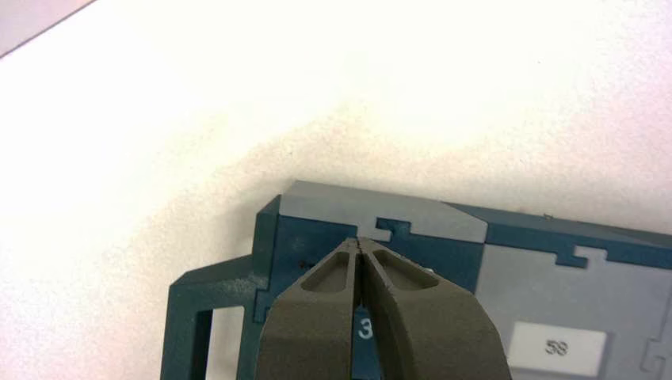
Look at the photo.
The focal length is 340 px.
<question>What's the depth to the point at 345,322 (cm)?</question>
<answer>Approx. 7.3 cm.</answer>
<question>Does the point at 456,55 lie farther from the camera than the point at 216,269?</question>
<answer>Yes.</answer>
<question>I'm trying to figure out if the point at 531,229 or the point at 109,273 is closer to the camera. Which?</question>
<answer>The point at 531,229.</answer>
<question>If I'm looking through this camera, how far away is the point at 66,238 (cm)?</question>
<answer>Approx. 24.2 cm.</answer>
